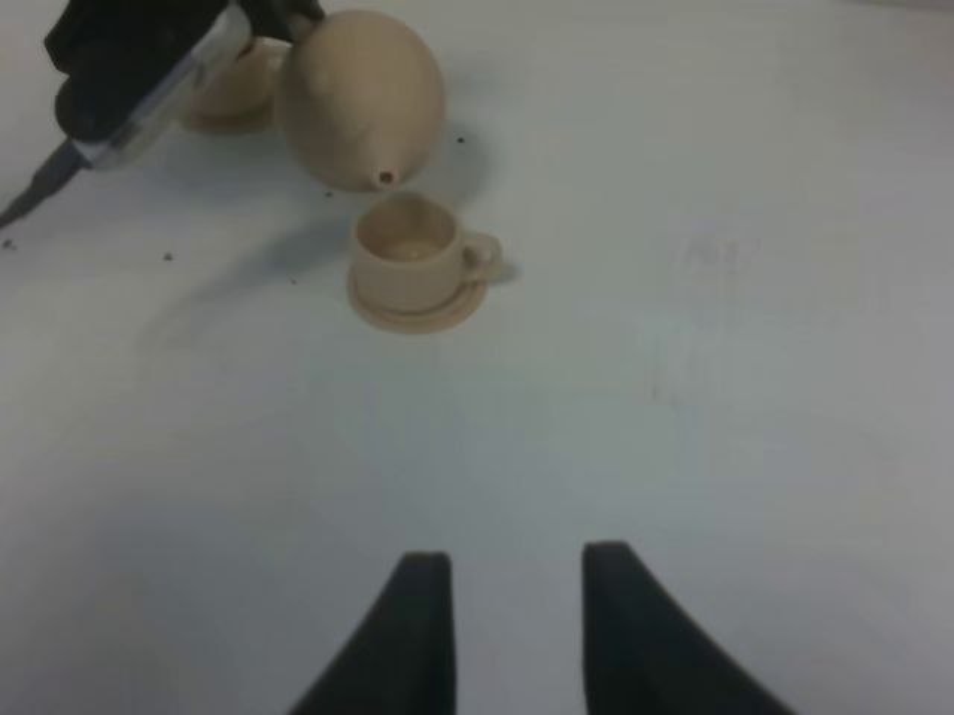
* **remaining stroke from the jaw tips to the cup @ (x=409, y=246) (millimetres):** 364
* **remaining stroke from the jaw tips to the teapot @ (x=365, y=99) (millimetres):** 322
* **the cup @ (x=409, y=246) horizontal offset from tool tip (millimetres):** 38 left
